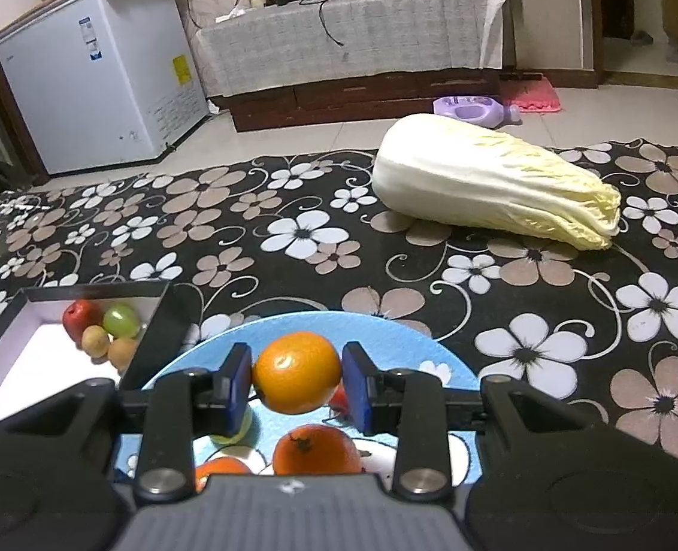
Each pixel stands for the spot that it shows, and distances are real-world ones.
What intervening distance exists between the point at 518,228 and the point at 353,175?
0.653 ft

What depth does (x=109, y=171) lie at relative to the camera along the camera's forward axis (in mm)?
1891

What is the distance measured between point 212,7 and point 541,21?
62.83 inches

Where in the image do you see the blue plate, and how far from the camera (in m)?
(443, 361), 0.227 m

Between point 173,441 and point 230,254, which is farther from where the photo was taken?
point 230,254

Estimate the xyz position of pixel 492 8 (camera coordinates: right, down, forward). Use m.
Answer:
(0.567, -0.920, 1.296)

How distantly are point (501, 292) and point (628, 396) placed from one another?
4.68 inches

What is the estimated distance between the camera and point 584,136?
140.3cm

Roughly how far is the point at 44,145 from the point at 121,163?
1.678 feet

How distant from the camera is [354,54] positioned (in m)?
1.56

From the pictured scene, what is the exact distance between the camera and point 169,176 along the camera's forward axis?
1.838ft

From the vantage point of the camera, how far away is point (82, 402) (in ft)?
0.25

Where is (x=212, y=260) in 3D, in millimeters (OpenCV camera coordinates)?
(-114, -13, 392)

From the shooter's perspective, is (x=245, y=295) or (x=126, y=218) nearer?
(x=245, y=295)

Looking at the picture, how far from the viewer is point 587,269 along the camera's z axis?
0.30 meters

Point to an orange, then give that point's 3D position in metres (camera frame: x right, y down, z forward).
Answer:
(296, 373), at (-0.012, 0.029, 0.131)

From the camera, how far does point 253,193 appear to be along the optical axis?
477 mm

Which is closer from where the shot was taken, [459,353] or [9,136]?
[459,353]

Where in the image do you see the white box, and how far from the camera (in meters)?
(12, 385), 0.296 meters

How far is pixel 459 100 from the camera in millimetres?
1533
